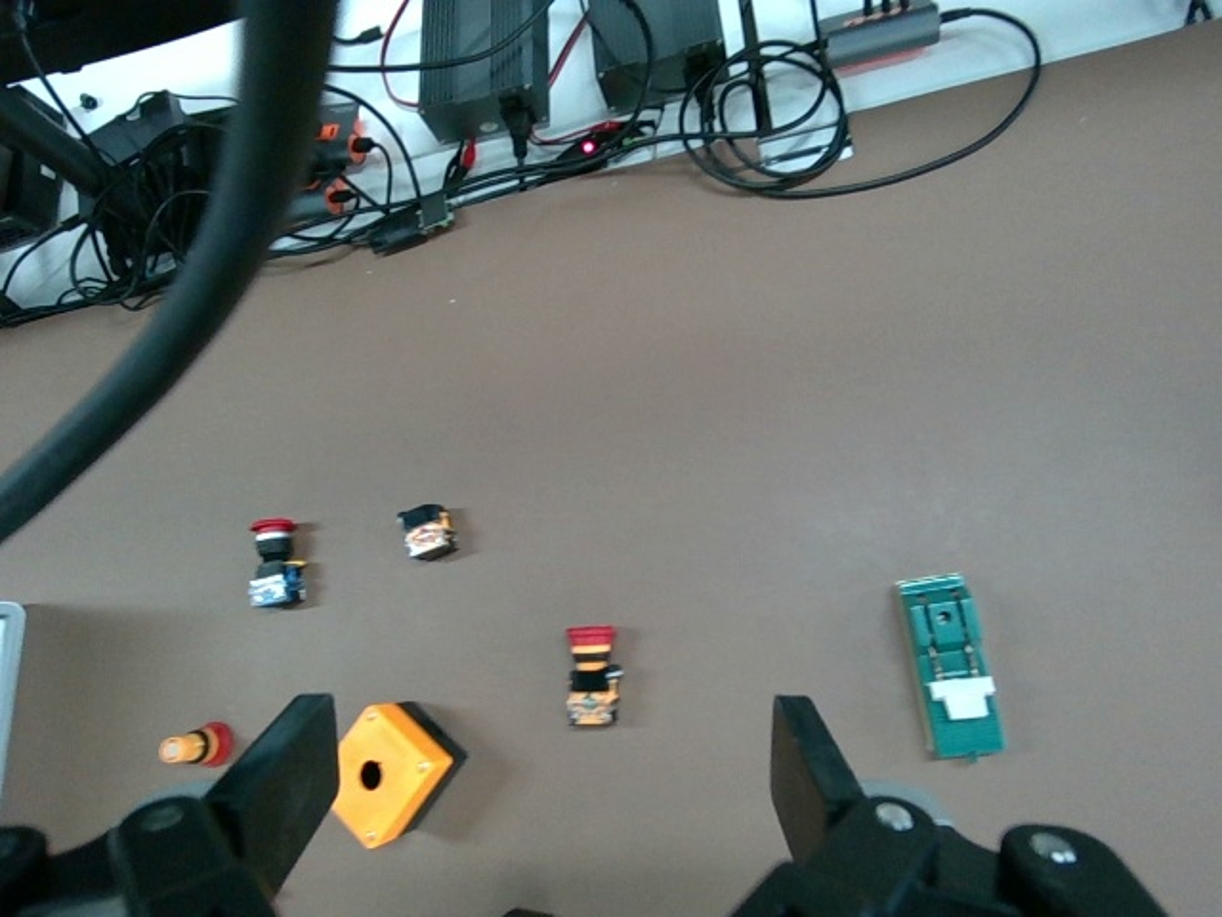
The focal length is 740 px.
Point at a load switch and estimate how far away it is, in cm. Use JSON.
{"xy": [948, 669], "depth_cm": 50.1}
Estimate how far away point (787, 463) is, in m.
0.598
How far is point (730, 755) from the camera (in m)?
0.556
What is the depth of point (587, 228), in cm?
69.8
